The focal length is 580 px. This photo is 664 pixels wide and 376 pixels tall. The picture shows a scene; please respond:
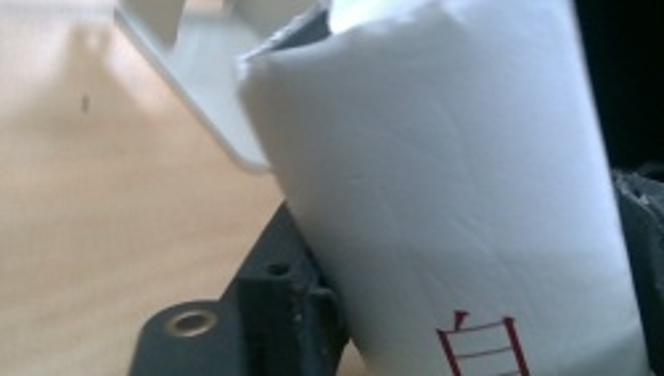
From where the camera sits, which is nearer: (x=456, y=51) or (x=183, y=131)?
(x=456, y=51)

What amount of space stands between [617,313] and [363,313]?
3.4cm

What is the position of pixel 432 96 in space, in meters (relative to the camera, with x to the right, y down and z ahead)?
(0.011, -0.010, 0.064)

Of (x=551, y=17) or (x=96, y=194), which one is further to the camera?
(x=96, y=194)

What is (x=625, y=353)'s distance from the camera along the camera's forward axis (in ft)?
0.237

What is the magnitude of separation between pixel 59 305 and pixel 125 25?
183mm

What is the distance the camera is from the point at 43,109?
265 millimetres

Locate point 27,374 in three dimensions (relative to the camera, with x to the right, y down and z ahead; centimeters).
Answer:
(-8.9, 5.5, 18.5)

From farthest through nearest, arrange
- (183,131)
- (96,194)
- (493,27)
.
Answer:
(183,131)
(96,194)
(493,27)

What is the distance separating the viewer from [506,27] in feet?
0.203

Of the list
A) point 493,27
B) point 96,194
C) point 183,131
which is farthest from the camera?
point 183,131

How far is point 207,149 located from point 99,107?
5.0 cm

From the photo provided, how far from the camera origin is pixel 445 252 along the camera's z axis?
0.229 feet

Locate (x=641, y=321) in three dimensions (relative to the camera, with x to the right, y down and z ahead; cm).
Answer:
(4.3, 1.9, 7.5)

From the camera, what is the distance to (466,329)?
7.3cm

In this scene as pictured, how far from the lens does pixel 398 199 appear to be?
0.069 metres

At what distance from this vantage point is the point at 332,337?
81 millimetres

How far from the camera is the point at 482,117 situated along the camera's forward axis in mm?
64

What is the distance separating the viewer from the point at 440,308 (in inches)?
2.87

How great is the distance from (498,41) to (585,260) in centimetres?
3.0

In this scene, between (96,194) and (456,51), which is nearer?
(456,51)

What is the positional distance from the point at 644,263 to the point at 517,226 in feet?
0.089

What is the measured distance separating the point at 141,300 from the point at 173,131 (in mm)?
99
